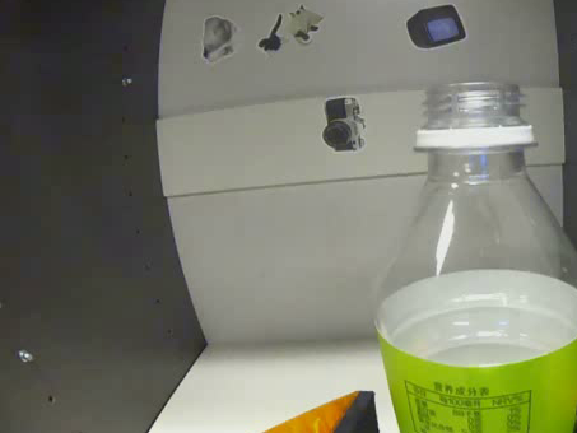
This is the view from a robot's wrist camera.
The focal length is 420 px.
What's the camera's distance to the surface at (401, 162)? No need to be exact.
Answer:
0.30 m
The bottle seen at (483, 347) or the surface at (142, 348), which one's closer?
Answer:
the bottle seen at (483, 347)
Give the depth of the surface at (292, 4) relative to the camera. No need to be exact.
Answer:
0.31 m
